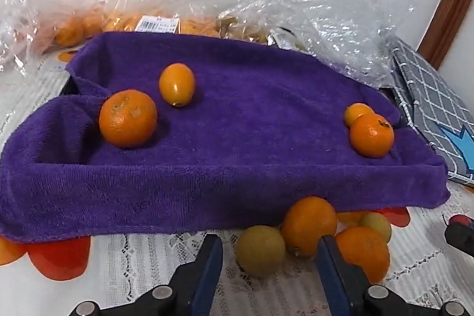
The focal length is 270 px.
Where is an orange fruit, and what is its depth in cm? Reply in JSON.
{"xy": [127, 120], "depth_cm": 14.8}
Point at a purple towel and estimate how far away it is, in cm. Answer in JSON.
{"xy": [260, 140], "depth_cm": 21.4}
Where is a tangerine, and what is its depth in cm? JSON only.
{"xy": [363, 247], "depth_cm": 13.7}
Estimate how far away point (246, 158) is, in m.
0.194
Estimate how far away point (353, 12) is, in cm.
32.4
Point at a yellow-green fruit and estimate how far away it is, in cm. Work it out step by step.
Location: (260, 247)
Opposite edges: (260, 225), (260, 277)
Size in pixels = 277 − 225 = 52 px
True size ≈ 2.7 cm
Depth = focal length × true size ÷ size in pixels = 270 × 2.7 ÷ 52 = 14.0 cm
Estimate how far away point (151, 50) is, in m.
0.241
